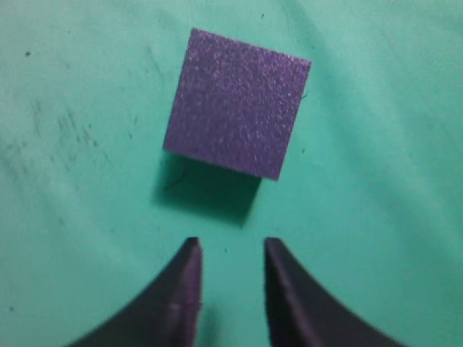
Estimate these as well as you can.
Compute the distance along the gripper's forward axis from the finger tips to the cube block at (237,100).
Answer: 58 millimeters from the fingertips.
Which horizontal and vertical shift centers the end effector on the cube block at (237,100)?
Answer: That's 5 millimeters right and 31 millimeters up.
